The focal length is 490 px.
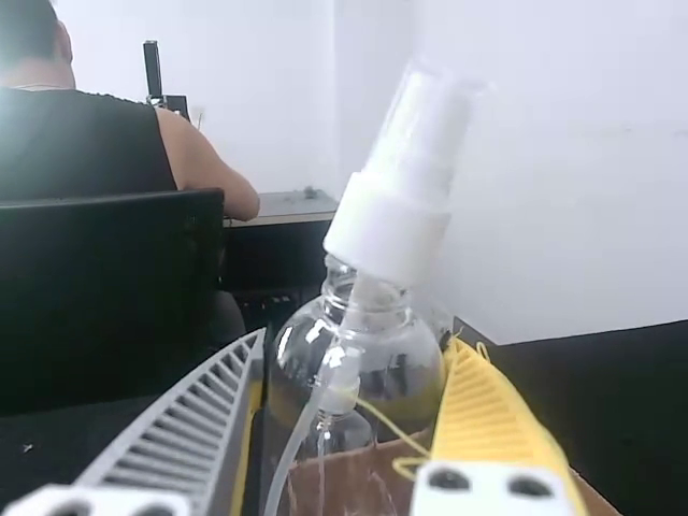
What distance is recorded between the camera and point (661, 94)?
0.834 m

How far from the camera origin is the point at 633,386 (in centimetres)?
47.8

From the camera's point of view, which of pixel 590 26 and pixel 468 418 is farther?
pixel 590 26

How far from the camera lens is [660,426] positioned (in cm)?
41.5

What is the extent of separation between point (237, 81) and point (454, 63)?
0.917 metres

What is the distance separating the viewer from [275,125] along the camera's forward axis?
1985mm

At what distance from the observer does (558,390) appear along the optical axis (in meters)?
0.474

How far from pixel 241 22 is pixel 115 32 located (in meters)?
0.474

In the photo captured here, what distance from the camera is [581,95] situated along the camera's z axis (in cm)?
99.5

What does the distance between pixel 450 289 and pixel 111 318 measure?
3.551 ft

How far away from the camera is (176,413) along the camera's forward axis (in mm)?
94

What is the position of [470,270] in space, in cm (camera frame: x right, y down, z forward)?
(39.8, 5.4, 139.2)

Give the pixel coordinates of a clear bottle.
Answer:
(324, 376)

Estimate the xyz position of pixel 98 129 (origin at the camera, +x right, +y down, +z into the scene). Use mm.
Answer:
(-316, -165, 667)

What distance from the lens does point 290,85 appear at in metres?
1.955

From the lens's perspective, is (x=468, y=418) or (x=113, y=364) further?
(x=113, y=364)

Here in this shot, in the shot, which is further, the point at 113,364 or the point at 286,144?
the point at 286,144
